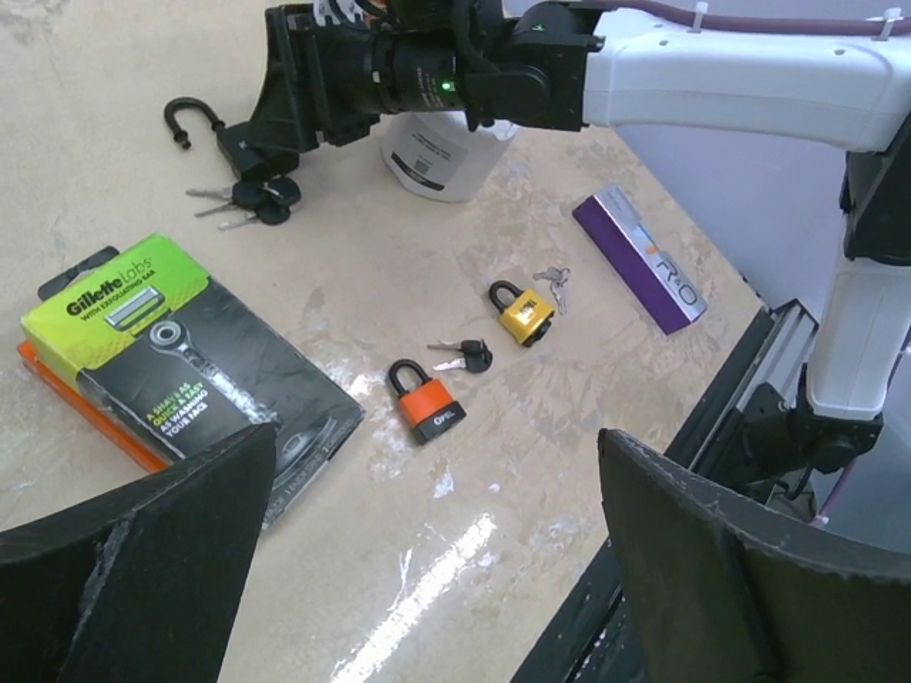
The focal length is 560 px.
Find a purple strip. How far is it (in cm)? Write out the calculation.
Pixel: (595, 221)
Opposite edges: (583, 204), (679, 329)
Span in pixels = √((679 − 583)² + (329 − 204)²) = 158 px
Actual span ≈ 18.5 cm
Distance from the camera = focal length × actual span / span in pixels = 560 × 18.5 / 158 = 65.6 cm
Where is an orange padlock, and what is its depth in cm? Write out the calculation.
Pixel: (432, 411)
Opposite edges: (394, 363), (445, 431)
Span in pixels = √((445 − 394)² + (431 − 363)²) = 85 px
Actual span ≈ 7.5 cm
Distance from the camera = focal length × actual span / span in pixels = 560 × 7.5 / 85 = 49.4 cm
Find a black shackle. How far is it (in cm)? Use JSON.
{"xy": [181, 103], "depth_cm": 49.2}
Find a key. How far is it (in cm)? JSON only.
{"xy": [271, 214], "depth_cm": 48.5}
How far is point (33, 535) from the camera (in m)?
0.075
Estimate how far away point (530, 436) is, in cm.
51.5
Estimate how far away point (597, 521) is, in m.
0.509
